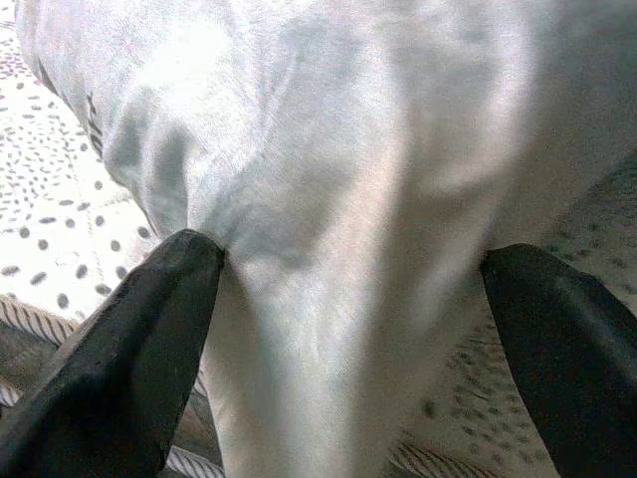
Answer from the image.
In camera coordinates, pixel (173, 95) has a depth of 0.101 metres.
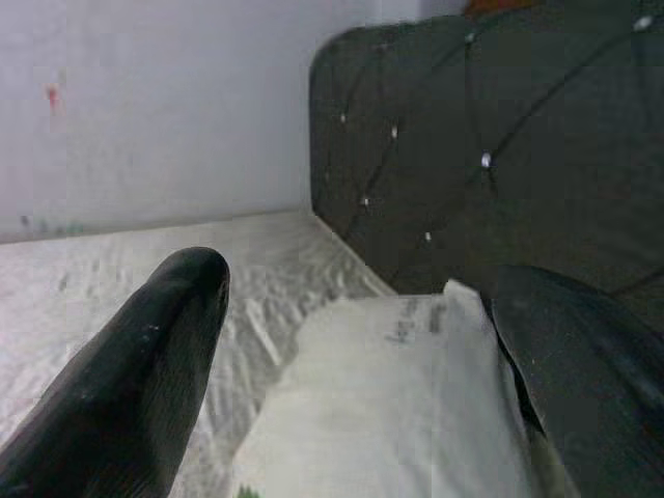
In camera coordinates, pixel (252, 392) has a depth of 0.665 metres.
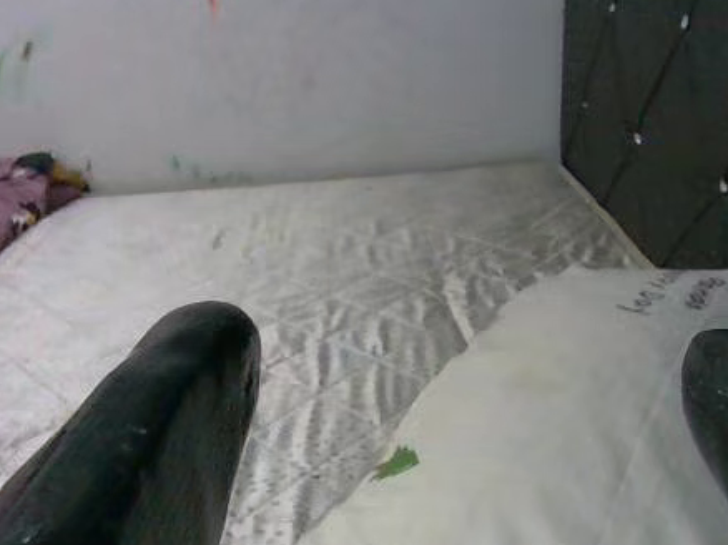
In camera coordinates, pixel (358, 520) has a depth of 0.458 metres.
